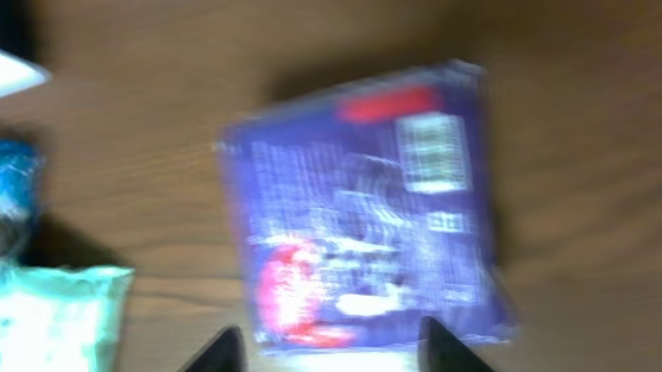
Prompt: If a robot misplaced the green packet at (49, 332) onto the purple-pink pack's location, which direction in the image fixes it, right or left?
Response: Left

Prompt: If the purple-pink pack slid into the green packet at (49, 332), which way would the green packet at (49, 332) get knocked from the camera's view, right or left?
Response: Left

